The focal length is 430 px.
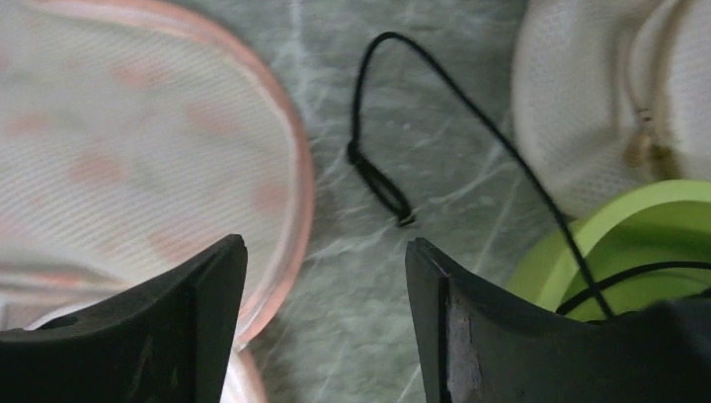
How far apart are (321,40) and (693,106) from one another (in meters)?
0.187

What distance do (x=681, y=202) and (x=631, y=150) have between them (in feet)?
0.177

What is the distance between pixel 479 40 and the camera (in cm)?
24.5

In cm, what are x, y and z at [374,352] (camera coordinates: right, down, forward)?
(1.0, 8.3, 23.8)

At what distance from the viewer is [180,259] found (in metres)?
0.184

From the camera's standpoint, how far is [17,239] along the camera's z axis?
183 mm

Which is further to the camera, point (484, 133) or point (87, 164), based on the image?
point (484, 133)

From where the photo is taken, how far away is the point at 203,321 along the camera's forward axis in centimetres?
10.2

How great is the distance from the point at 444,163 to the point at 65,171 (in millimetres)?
188

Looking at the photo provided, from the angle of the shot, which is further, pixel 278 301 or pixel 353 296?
pixel 353 296

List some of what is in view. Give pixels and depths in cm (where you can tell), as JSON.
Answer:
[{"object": "thin black bra strap", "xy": [480, 114], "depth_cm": 24.5}, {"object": "flat white mesh pouch", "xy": [637, 78]}]

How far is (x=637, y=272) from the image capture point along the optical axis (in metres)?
0.230

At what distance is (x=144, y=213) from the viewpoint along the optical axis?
0.603 ft

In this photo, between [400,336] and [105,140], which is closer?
[105,140]

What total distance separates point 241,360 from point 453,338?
0.477 ft

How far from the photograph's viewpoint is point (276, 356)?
9.12 inches

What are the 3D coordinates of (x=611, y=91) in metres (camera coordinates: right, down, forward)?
(0.135, -0.058, 0.228)

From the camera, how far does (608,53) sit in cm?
22.5
